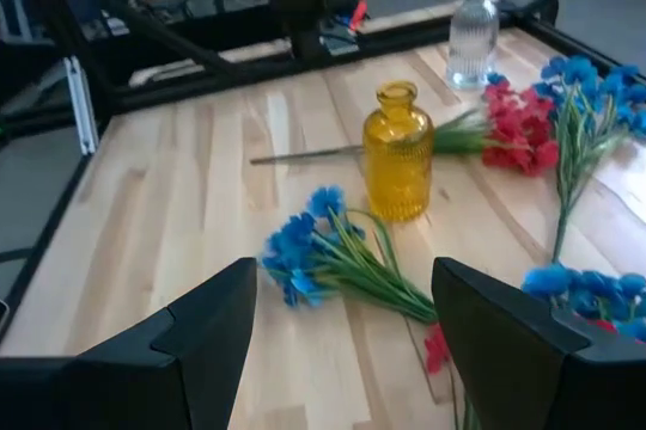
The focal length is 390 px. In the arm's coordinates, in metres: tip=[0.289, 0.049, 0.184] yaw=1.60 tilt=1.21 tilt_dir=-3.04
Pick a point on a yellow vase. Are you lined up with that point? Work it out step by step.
Yellow vase: pixel (400, 167)
Spot straight below the gripper: below the picture
Error right in the picture ≈ 0.040 m
Error up in the picture ≈ 0.216 m
Picture right, in the arm's axes = (cos(yaw), sin(yaw)) = (cos(1.60), sin(1.60)) = (-0.029, 1.000)
Picture up, in the arm's axes = (-sin(yaw), cos(yaw)) = (-1.000, -0.029)
Move = error right × picture right + error up × picture up = 0.040 × (-0.029, 1.000) + 0.216 × (-1.000, -0.029) = (-0.217, 0.034) m
Target = tip + move = (0.289, 0.049) + (-0.217, 0.034) = (0.072, 0.083) m
Distance to move = √((-0.217)² + 0.034²) = 0.220 m
Lined up (within 0.02 m)? 0.220 ≥ 0.02, so no
